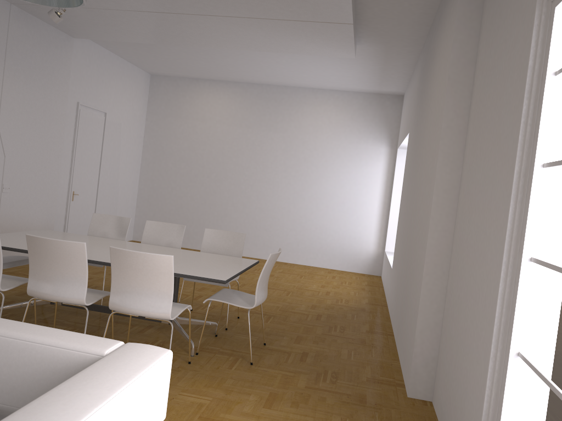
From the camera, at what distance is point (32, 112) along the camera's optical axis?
21.5ft

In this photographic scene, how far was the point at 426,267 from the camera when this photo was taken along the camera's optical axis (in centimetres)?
369

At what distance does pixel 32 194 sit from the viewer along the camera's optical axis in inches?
266

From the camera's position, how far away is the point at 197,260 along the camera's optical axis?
4453 mm

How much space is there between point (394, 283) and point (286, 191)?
3953 mm

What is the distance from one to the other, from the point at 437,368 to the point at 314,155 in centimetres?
635

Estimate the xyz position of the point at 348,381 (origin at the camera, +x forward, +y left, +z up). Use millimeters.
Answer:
(3884, -537, -1450)

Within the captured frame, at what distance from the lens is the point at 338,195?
375 inches

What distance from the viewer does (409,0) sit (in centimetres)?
490

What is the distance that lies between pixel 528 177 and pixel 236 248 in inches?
142

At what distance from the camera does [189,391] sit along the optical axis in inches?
133

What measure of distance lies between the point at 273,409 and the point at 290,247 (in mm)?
6474

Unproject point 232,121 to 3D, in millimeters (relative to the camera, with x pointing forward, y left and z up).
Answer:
(9877, 986, 1603)

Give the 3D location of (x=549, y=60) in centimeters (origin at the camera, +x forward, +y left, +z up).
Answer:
(207, -114, 60)

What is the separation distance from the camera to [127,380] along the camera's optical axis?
145cm

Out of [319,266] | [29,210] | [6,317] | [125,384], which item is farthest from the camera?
[319,266]

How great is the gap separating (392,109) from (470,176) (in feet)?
20.7

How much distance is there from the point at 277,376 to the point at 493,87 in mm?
2600

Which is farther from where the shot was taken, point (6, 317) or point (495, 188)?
point (6, 317)

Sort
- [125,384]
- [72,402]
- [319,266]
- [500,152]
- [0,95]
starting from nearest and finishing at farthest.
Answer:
1. [72,402]
2. [125,384]
3. [500,152]
4. [0,95]
5. [319,266]

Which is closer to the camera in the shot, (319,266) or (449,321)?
(449,321)

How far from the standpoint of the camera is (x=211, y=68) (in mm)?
8917

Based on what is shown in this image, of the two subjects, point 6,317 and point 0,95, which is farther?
point 0,95
